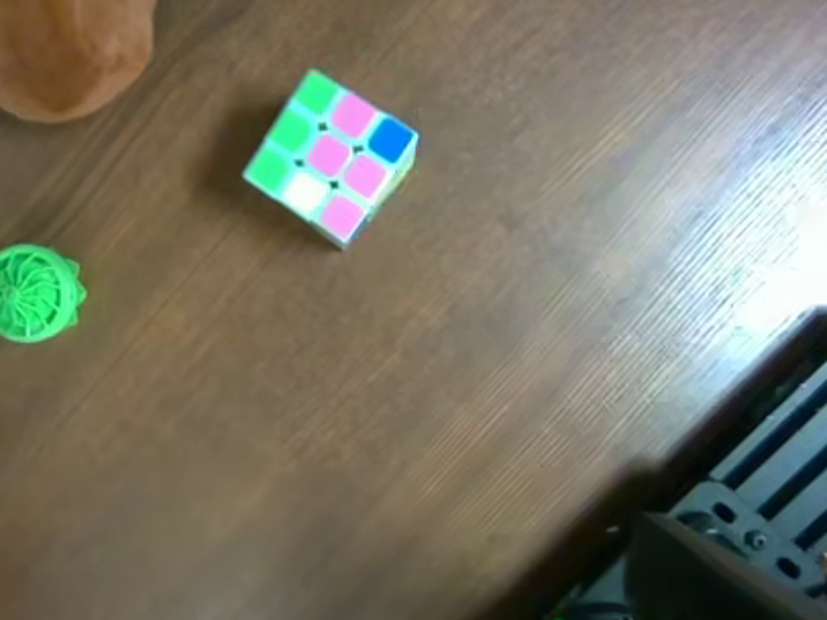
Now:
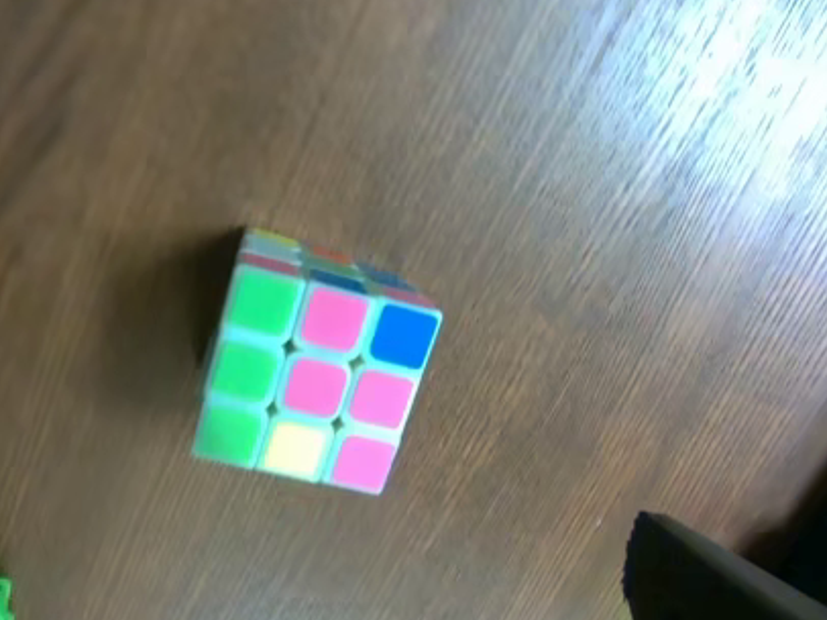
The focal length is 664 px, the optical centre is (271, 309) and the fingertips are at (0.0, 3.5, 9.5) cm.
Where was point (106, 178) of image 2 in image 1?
[257, 47]
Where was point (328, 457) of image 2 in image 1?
[322, 205]
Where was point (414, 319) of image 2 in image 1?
[399, 131]
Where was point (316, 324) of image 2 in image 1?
[342, 116]
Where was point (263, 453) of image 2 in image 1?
[285, 188]
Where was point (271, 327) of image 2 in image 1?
[316, 109]
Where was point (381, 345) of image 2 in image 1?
[375, 142]
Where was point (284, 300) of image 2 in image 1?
[328, 96]
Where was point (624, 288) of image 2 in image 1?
[567, 224]
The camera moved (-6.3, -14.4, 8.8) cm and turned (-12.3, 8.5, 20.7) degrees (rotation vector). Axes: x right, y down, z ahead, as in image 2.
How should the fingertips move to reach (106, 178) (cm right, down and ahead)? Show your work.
Match in image 1: (257, 47)
Lens distortion: small
With the camera's turn undone = (257, 47) rotated by (12.3, -8.5, -20.7) degrees = (18, -98)
Parallax in y = -98 - 178 = -276 px
Pixels from centre = -98 - 309 = -407 px
Depth = (focal length * move down - pixels from centre * move ahead) / parallax = (664 * (-14.4) - (-407) * 8.8) / (-276) = (-9561.6 - (-3581.6)) / (-276) = -5980 / (-276) = 21.7 cm
Right of the camera = (x - centre x) * depth / focal length = (106 - 271) * 21.7 / 664 = -5.4 cm
Down from the camera = (y - centre y) * depth / focal length = (178 - 309) * 21.7 / 664 = -4.3 cm
From the fingertips = (right, down, depth) - fingertips = (-5.4, -4.3, 21.7) - (0.0, 3.5, 9.5) = (-5.4, -7.8, 12.2) cm
Between the fingers? no
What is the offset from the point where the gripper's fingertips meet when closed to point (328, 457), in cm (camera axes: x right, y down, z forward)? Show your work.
Match in image 1: (322, 205)
Lens distortion: small
With the camera's turn undone = (322, 205) rotated by (12.3, -8.5, -20.7) degrees = (156, 60)
Parallax in y = 60 - 457 = -397 px
Pixels from centre = 60 - 309 = -249 px
Depth = (focal length * move down - pixels from centre * move ahead) / parallax = (664 * (-14.4) - (-249) * 8.8) / (-397) = (-9561.6 - (-2191.2)) / (-397) = -7370.4 / (-397) = 18.6 cm
Right of the camera = (x - centre x) * depth / focal length = (328 - 271) * 18.6 / 664 = 1.6 cm
Down from the camera = (y - centre y) * depth / focal length = (457 - 309) * 18.6 / 664 = 4.1 cm
From the fingertips = (right, down, depth) - fingertips = (1.6, 4.1, 18.6) - (0.0, 3.5, 9.5) = (1.6, 0.6, 9.1) cm
Between the fingers? no
